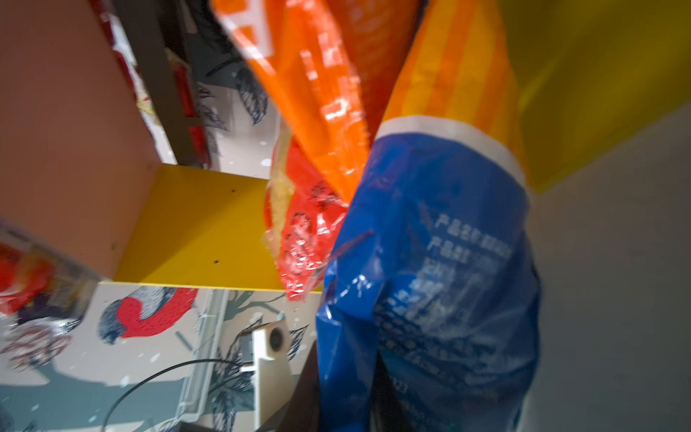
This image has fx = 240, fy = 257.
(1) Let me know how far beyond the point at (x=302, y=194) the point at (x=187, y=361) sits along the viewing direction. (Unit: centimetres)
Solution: 55.5
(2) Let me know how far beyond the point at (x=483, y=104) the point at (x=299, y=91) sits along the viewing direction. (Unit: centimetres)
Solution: 2.4
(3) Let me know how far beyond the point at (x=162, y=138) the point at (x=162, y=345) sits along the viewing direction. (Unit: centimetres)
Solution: 28.7
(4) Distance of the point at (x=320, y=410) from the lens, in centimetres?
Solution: 6.1
